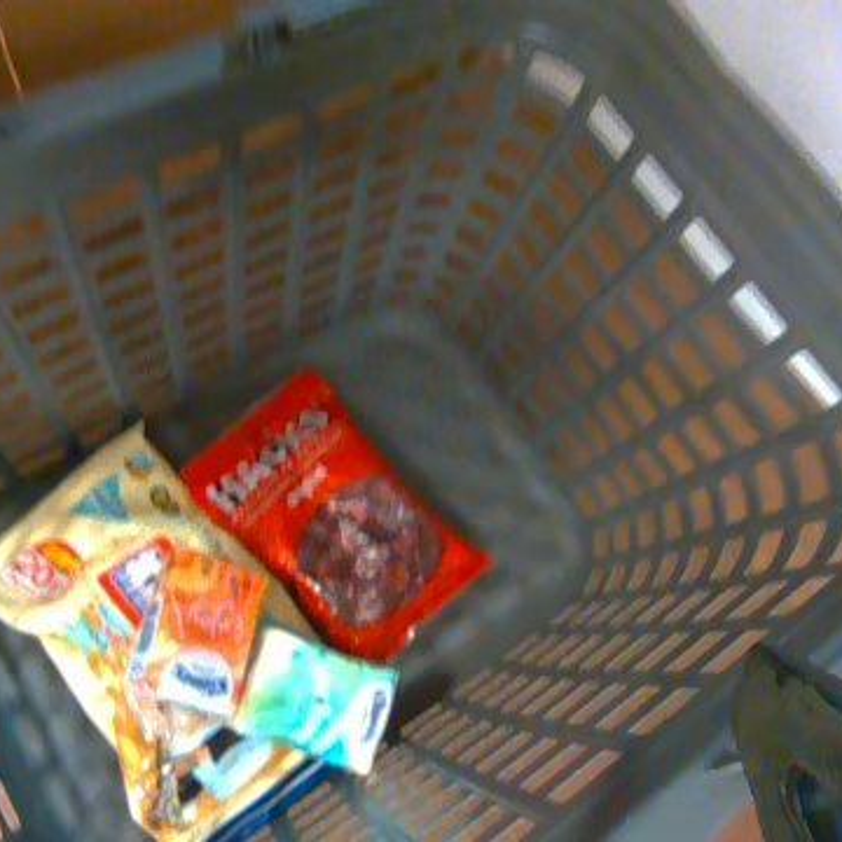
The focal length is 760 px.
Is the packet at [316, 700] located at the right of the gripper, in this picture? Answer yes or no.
No.

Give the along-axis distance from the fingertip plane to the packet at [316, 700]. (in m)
0.205 m.

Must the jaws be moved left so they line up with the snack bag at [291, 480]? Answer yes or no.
Yes.

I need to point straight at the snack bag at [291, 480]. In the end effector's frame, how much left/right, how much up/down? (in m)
Left 0.046 m / down 0.153 m.

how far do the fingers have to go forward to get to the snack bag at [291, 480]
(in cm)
31.2 cm.

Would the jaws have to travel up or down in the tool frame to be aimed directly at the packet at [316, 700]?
Down.

